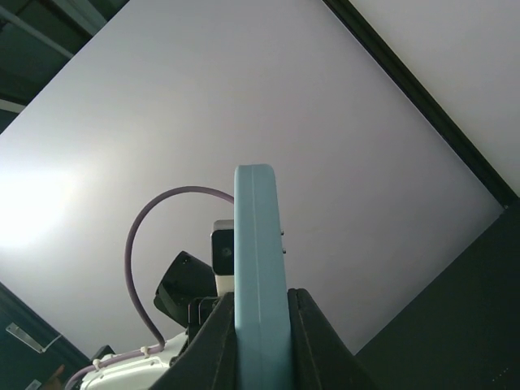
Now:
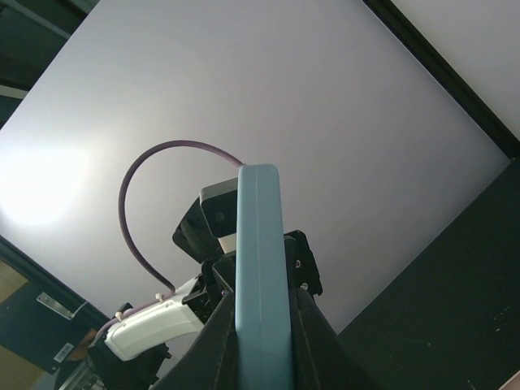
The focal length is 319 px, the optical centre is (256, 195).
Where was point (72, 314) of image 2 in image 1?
[44, 348]
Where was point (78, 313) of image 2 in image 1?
[50, 347]
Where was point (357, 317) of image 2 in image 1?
hidden
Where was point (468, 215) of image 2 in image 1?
[462, 263]
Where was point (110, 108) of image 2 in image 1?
[104, 134]
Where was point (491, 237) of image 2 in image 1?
[486, 289]
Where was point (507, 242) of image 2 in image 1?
[503, 296]
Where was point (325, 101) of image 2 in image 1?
[322, 139]
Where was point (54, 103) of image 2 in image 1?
[46, 126]
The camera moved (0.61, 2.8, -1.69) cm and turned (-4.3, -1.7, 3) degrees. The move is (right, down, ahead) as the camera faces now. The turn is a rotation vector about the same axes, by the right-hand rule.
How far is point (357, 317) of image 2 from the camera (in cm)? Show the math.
In image 1: hidden, so can't triangulate
Depth by eye ≈ 77.2 cm
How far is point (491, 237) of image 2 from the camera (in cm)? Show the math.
In image 1: (486, 289)
Lens distortion: small
Without the rotation = (486, 289) rotated by (4.3, 1.7, -3) degrees = (500, 253)
Disparity in y = 253 - 237 = 16 px
Pixels from centre = 253 - 195 = 58 px
Depth = (focal length * move down - pixels from centre * move ahead) / disparity = (319 * 2.8 - 58 * (-1.69)) / 16 = (893.2 - (-98.02)) / 16 = 991.22 / 16 = 62.0 cm
